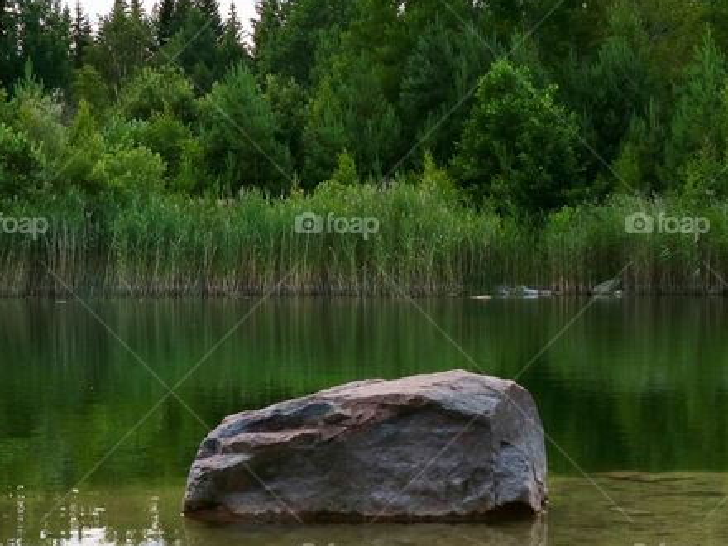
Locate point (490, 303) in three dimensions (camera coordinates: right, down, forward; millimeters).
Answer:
(2644, 640, 30533)

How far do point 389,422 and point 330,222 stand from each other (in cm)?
2481

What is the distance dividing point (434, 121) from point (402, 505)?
4693 cm

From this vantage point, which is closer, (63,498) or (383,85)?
(63,498)

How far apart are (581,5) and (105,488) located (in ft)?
173

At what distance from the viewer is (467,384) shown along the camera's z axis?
8178mm

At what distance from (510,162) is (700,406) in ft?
114

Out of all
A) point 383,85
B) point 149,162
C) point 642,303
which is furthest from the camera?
point 383,85

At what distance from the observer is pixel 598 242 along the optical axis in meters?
34.6

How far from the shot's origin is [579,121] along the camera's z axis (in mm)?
51180

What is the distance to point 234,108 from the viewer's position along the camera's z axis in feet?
185

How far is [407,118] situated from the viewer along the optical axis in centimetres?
5603

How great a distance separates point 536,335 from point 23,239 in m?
17.4

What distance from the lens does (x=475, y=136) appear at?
48402mm

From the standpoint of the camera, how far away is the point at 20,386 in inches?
575

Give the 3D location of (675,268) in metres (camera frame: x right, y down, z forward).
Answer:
(7.24, -0.10, 34.05)

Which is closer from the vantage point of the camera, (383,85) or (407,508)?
(407,508)

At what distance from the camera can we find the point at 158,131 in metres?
59.1

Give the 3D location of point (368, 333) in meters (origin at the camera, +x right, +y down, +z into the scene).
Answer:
(0.06, 0.88, 21.15)

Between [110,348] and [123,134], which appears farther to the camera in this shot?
[123,134]

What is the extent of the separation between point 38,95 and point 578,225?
25.3 metres

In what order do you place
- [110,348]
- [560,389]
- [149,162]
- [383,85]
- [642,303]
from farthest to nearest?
[383,85]
[149,162]
[642,303]
[110,348]
[560,389]

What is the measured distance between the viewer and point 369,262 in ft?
106
